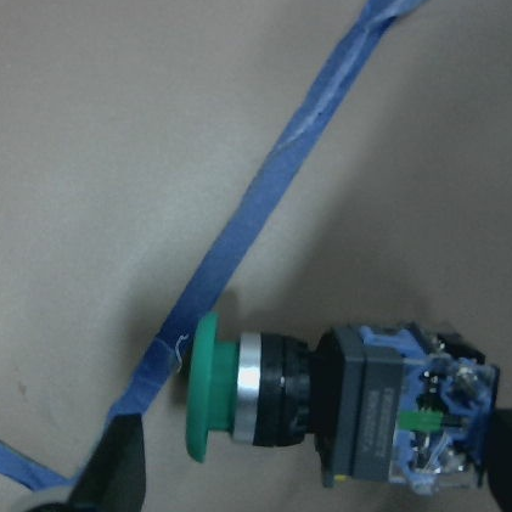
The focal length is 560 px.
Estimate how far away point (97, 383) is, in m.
0.174
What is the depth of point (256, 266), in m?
0.169
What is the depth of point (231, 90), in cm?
16.4
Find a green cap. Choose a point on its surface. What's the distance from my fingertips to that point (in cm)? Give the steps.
Where the fingertips would meet: at (310, 424), depth ≈ 16.0 cm
Green cap: at (217, 359), depth ≈ 14.6 cm
Ahead = object depth − fingertip depth = 14.6 − 16.0 = -1.4 cm
Right of the fingertips ≈ -2.5 cm
Down from the fingertips ≈ -2.2 cm
Straight-line distance = √(ahead² + right² + down²) = √((-1.4)² + (-2.5)² + (-2.2)²) = 3.6 cm
